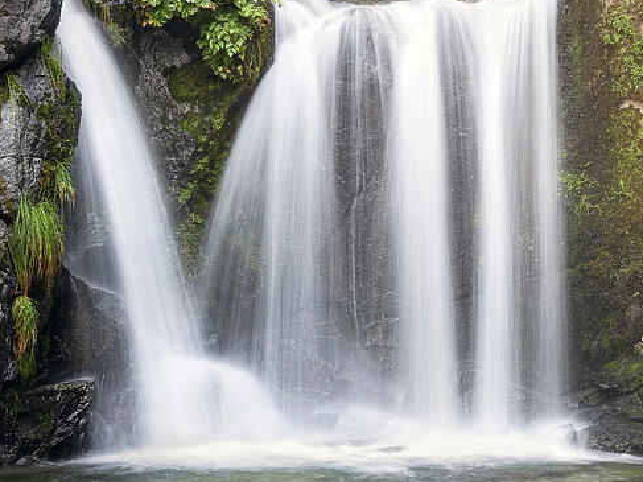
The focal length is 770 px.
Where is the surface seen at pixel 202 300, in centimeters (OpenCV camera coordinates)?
(-137, 69, 899)

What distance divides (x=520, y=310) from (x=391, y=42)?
11.6 ft

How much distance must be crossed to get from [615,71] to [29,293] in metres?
6.39

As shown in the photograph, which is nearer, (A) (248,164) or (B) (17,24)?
(B) (17,24)

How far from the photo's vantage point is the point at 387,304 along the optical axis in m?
8.62

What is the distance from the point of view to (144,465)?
256 inches

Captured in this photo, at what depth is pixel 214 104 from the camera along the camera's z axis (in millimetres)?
9203

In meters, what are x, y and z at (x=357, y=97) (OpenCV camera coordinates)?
(0.43, -1.72, 9.14)

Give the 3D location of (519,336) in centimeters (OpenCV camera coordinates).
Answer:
(213, 102, 815)

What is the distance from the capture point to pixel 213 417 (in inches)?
308

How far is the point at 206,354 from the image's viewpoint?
876cm

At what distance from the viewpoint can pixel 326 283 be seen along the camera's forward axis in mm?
8845

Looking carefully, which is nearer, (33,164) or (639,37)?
(33,164)

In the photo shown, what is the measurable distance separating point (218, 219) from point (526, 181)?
3.60 metres

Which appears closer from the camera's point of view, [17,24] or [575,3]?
[17,24]

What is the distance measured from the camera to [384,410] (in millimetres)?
8363

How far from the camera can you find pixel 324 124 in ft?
29.9

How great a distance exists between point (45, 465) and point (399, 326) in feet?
12.7

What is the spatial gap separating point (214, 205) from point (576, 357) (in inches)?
176

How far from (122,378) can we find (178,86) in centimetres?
352

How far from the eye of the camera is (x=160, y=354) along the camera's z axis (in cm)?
810
